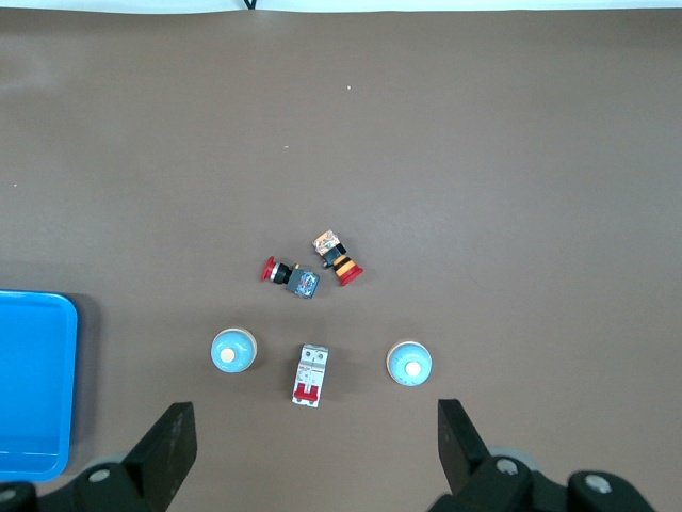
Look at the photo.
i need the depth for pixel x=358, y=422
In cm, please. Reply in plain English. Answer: Around 60.6 centimetres.
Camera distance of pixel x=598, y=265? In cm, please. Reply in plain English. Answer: The camera is 60.9 centimetres from pixel x=598, y=265.
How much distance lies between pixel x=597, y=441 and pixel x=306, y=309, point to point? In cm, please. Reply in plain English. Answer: About 47.3 centimetres.
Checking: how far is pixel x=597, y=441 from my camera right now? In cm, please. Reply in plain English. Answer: That's 60.6 centimetres.
